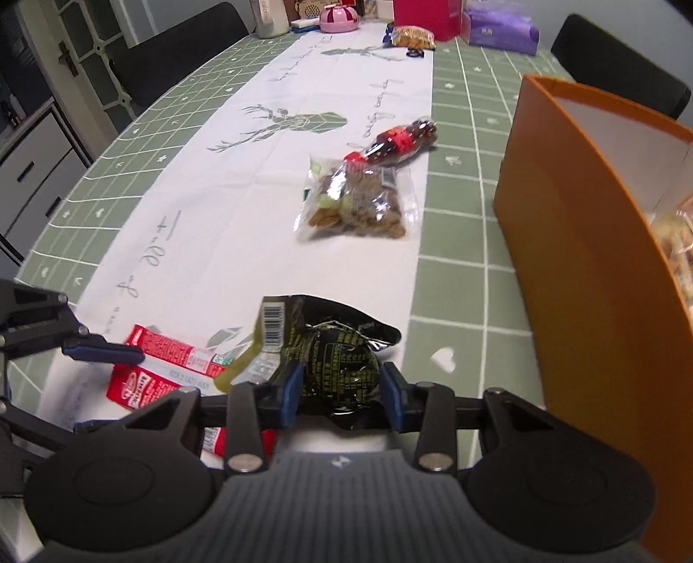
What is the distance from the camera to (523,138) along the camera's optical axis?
16.2cm

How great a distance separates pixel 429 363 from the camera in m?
0.180

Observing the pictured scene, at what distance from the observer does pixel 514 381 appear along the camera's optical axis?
166 millimetres

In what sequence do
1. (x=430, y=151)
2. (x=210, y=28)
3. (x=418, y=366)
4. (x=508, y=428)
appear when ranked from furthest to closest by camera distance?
(x=210, y=28)
(x=430, y=151)
(x=418, y=366)
(x=508, y=428)

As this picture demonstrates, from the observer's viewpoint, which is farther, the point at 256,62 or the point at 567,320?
the point at 256,62

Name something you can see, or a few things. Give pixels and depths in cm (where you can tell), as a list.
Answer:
- purple pack (502, 30)
- small cola bottle (399, 141): 24.8 cm
- tall orange box (563, 216): 13.4 cm
- red packet (169, 353): 20.0 cm

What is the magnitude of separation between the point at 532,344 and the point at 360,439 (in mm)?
120

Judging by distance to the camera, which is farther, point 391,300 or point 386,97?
point 386,97

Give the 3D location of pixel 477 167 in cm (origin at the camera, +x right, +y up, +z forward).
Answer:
(12.4, 11.4, 26.3)

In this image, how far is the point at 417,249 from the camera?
0.727ft

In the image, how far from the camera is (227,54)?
574mm

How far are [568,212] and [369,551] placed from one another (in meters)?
0.162

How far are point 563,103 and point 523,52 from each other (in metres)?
0.511

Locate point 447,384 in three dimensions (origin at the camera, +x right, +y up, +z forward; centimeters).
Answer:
(6.0, -5.2, 17.2)

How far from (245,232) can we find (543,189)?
0.704ft

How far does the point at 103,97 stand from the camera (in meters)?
1.168

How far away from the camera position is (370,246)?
0.227 m

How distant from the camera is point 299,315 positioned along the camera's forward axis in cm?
16.1
